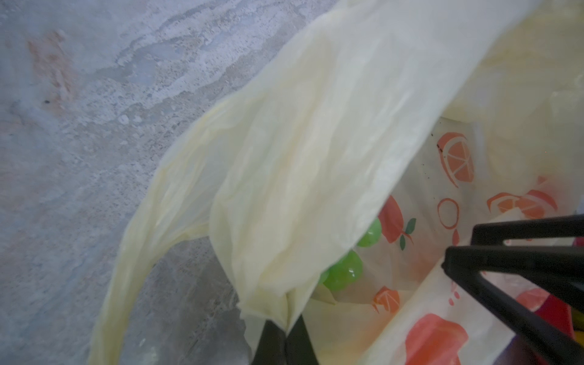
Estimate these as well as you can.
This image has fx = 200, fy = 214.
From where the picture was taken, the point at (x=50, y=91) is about twelve centimetres away.
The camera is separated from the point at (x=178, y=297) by twelve centimetres.
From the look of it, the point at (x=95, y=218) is eleven centimetres from the camera.
